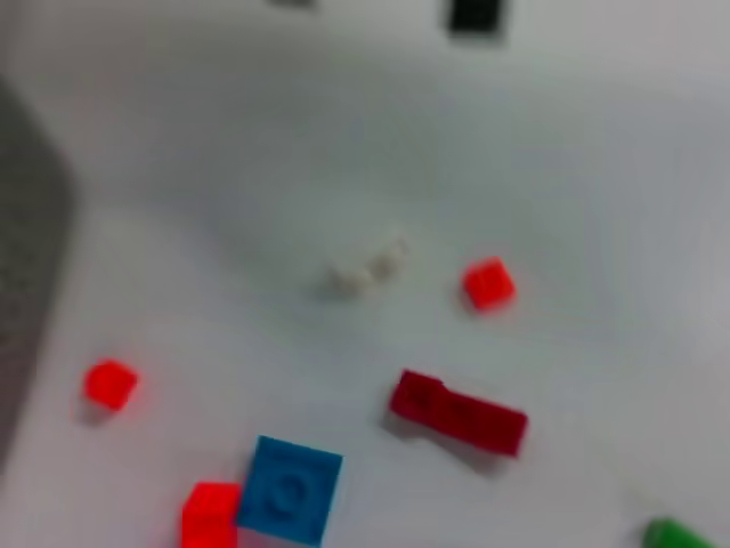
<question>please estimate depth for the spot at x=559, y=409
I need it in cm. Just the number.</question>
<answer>26.8</answer>
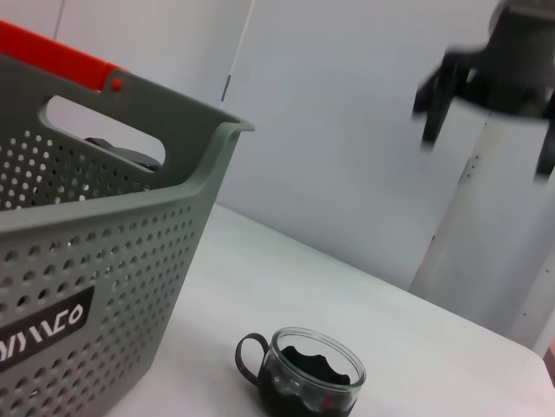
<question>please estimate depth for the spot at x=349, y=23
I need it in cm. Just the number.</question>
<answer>80.5</answer>
